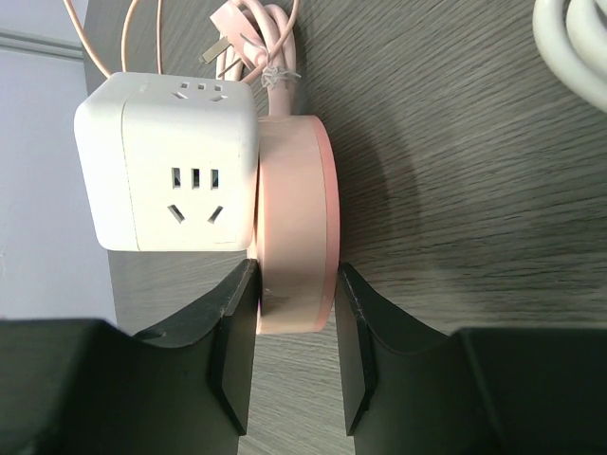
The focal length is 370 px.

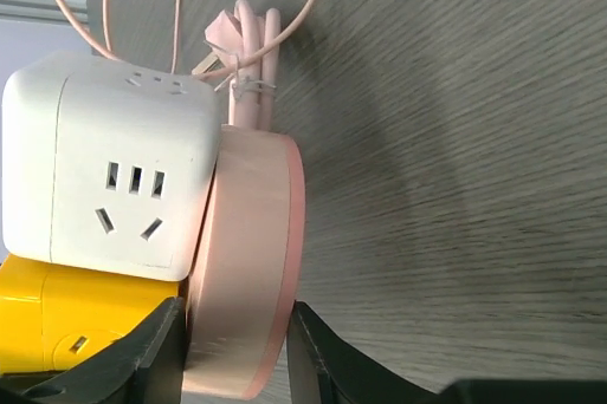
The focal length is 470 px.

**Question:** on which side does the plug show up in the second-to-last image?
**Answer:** left

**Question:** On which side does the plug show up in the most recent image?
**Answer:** left

